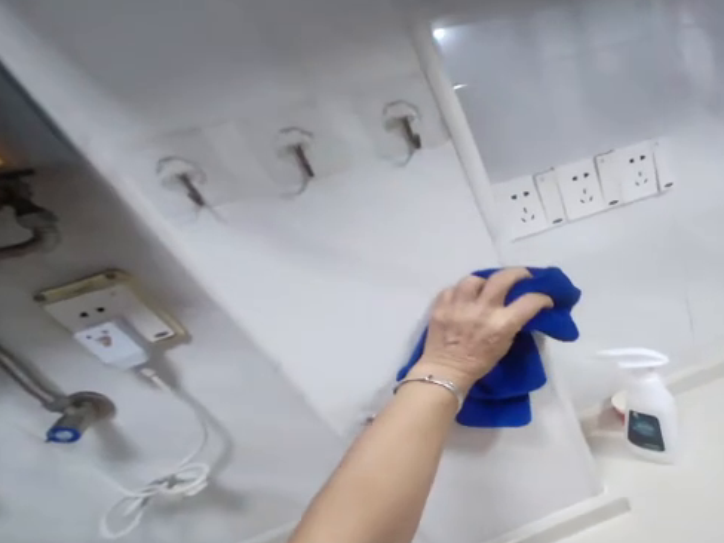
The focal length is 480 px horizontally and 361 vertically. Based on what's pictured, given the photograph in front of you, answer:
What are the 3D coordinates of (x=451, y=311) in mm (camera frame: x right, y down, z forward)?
(74, 42, 401)

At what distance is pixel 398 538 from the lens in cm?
26.2

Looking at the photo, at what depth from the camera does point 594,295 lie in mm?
662

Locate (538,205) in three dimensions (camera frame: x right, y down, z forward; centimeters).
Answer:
(22.2, -11.2, 60.9)

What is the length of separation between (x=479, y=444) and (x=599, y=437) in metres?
0.353

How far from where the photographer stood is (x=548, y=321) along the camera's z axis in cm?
41.9

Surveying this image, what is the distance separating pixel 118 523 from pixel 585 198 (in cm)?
81.3

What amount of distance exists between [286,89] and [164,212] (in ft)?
0.443

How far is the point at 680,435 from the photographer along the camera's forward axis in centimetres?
57.7

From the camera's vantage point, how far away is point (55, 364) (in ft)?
2.063

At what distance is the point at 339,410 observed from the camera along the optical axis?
45.5 cm

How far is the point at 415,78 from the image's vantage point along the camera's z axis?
37.6 centimetres

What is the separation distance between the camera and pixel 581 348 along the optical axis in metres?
0.682

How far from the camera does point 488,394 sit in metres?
0.435

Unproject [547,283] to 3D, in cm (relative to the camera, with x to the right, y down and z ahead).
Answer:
(16.2, 1.2, 41.0)
